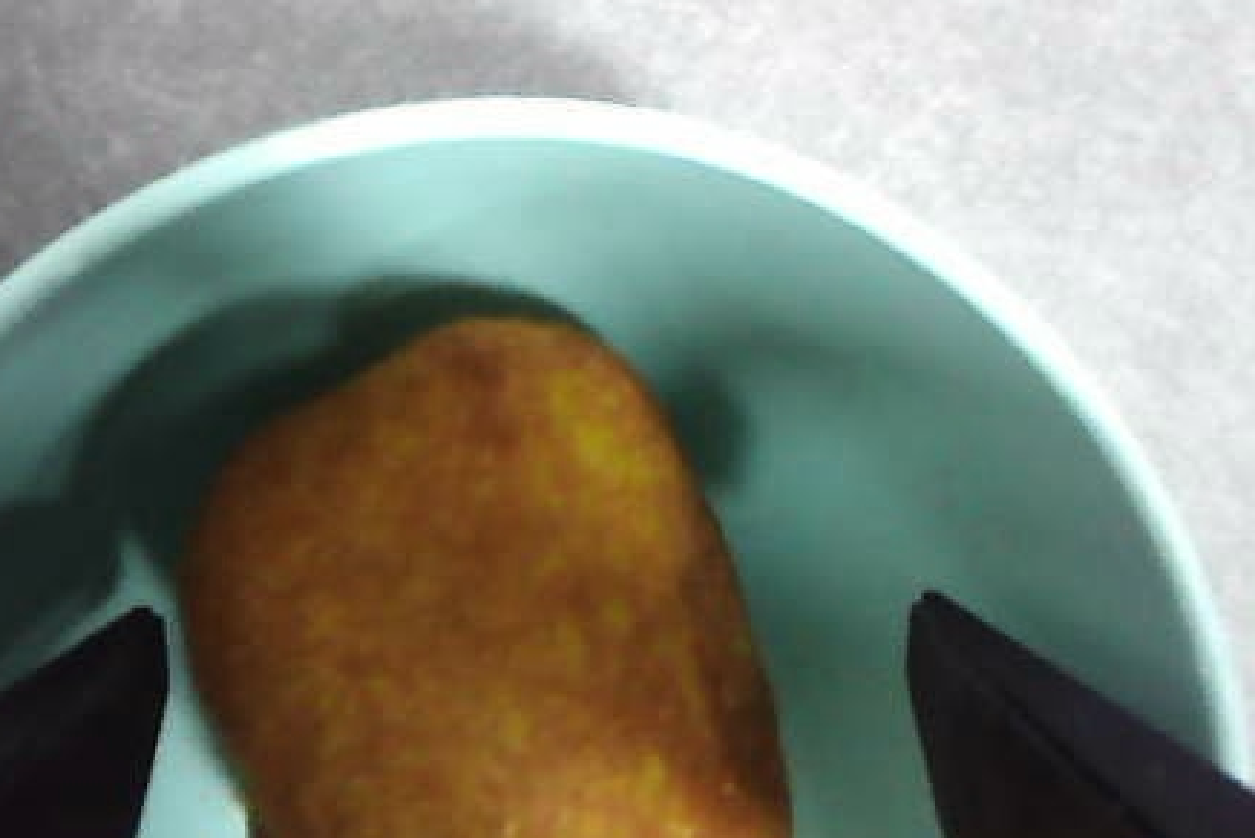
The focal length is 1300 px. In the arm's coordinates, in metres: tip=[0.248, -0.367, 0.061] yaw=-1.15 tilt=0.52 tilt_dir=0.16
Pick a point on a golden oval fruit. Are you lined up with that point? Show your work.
Golden oval fruit: at (485, 669)
Spot straight below the gripper: (553, 638)
Offset right in the image ~ -0.008 m
Offset up in the image ~ -0.002 m
Image right, in the arm's axes = (cos(yaw), sin(yaw)) = (cos(-1.15), sin(-1.15)) = (0.408, -0.913)
Image up, in the arm's axes = (-sin(yaw), cos(yaw)) = (0.913, 0.408)
Move = offset right * image right + offset up * image up = -0.008 * (0.408, -0.913) + (-0.002) * (0.913, 0.408) = (-0.005, 0.006) m
New position = tip + move = (0.248, -0.367) + (-0.005, 0.006) = (0.243, -0.361) m
Distance to move = sqrt((-0.005)**2 + 0.006**2) = 0.008 m
Lined up (within 0.02 m)? 0.008 < 0.02, so yes
